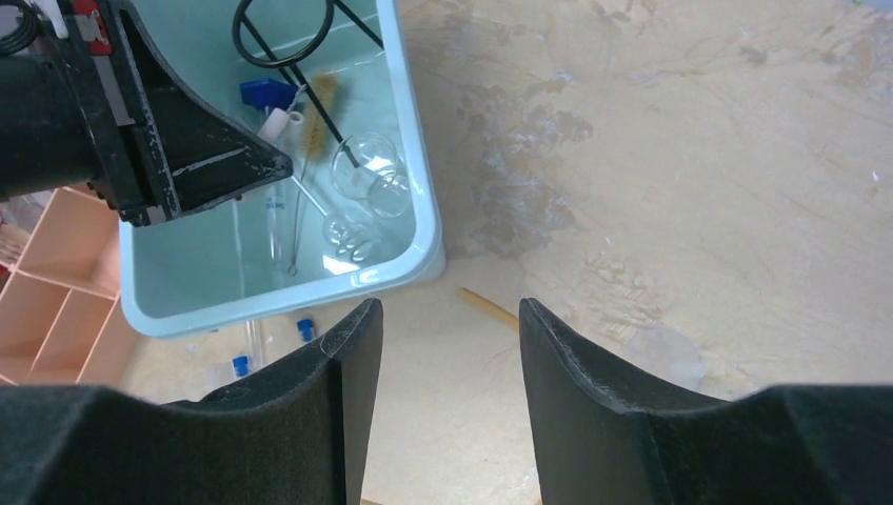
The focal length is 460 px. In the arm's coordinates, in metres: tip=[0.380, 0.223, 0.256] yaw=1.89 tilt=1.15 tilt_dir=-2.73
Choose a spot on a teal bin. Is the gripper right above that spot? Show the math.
Teal bin: at (202, 283)
Where the gripper would land: (511, 348)
Offset right in the image ≈ -0.225 m
Offset up in the image ≈ 0.046 m
Image right, in the arm's axes = (cos(yaw), sin(yaw)) = (cos(1.89), sin(1.89)) = (-0.314, 0.949)
Image up, in the arm's axes = (-sin(yaw), cos(yaw)) = (-0.949, -0.314)
Move = offset right × image right + offset up × image up = -0.225 × (-0.314, 0.949) + 0.046 × (-0.949, -0.314) = (0.027, -0.228) m
Target = tip + move = (0.380, 0.223) + (0.027, -0.228) = (0.407, -0.005) m
Distance to move = √(0.027² + (-0.228)²) = 0.230 m
Lined up (within 0.02 m)? 0.230 ≥ 0.02, so no
